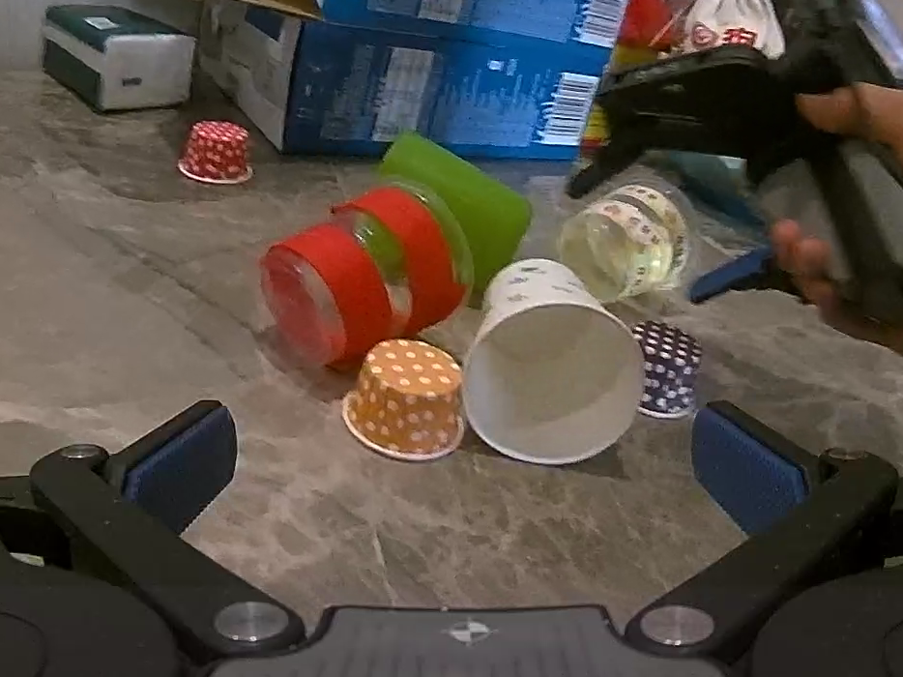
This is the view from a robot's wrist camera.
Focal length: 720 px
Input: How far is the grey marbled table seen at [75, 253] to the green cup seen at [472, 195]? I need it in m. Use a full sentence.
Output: Taking depth into account, the grey marbled table seen at [75, 253] and the green cup seen at [472, 195] are 0.212m apart.
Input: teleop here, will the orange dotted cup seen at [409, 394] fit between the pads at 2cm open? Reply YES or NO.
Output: NO.
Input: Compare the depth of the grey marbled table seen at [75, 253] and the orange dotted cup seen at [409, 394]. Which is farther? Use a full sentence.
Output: Between the grey marbled table seen at [75, 253] and the orange dotted cup seen at [409, 394], the one lying at greater depth is the grey marbled table.
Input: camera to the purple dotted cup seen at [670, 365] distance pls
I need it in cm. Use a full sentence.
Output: From the lens, the purple dotted cup seen at [670, 365] is about 33.4cm away.
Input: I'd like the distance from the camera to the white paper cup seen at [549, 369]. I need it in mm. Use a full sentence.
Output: The distance between the lens and the white paper cup seen at [549, 369] is 274mm.
